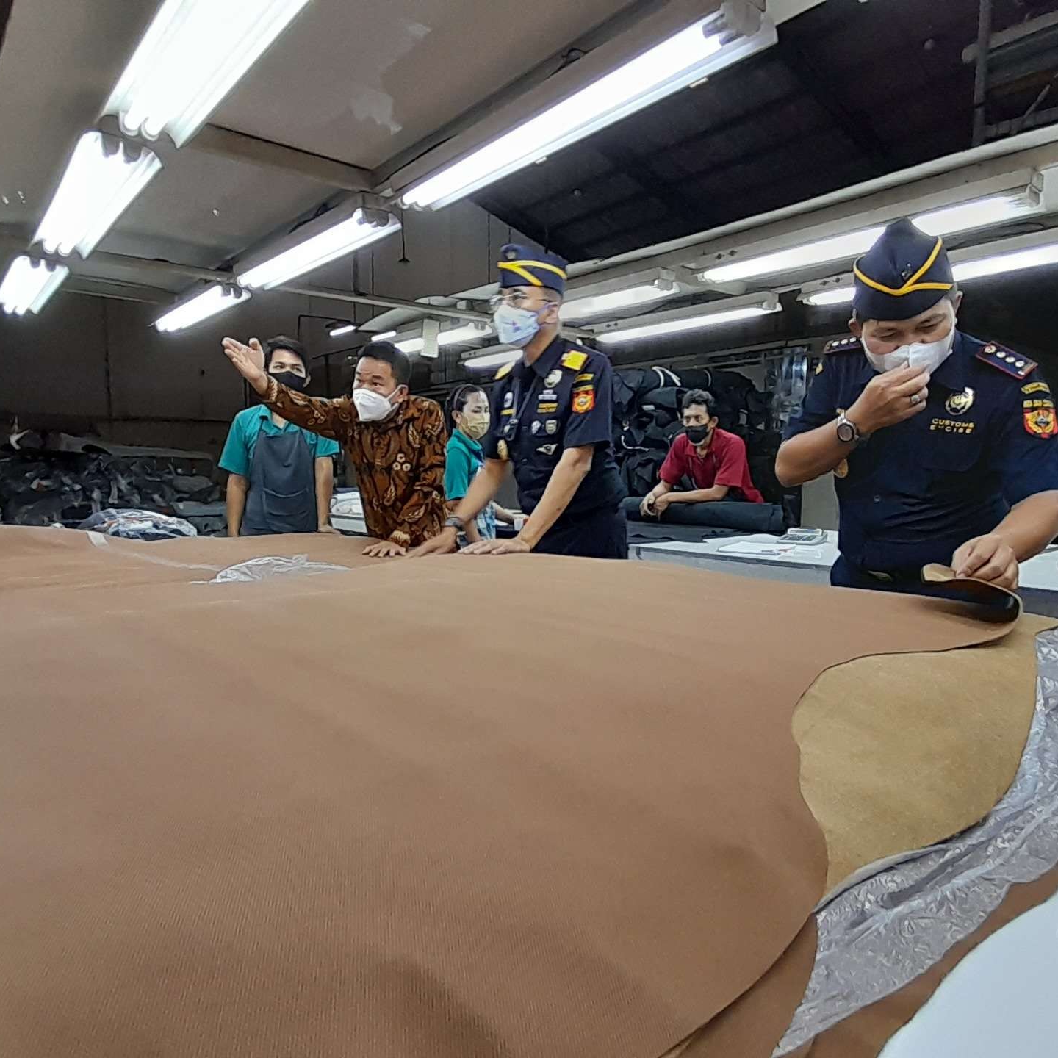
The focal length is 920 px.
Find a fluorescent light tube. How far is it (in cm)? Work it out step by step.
Pixel: (590, 109)
Edge pixels: (405, 204), (771, 27)
Span in pixels = sqrt((771 - 405)^2 + (204 - 27)^2) = 407 px
True span ≈ 88.7 cm
Distance from the camera = focal length * true span / span in pixels = 920 * 88.7 / 407 = 200.5 cm
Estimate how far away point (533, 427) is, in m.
1.87
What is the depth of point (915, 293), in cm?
129.6
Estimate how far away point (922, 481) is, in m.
1.39
